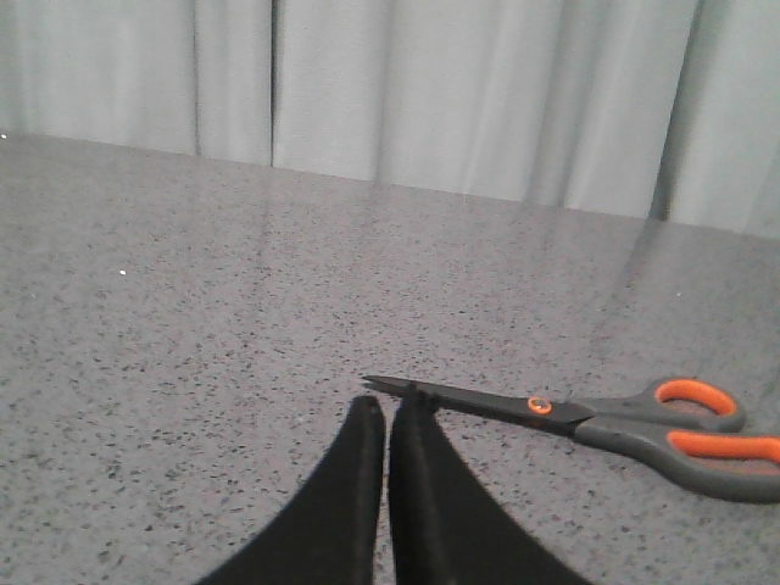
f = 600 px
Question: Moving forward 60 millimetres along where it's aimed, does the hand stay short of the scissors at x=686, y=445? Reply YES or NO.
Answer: YES.

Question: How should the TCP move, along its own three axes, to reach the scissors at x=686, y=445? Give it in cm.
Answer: Right 13.3 centimetres, down 9.5 centimetres, forward 12.4 centimetres.

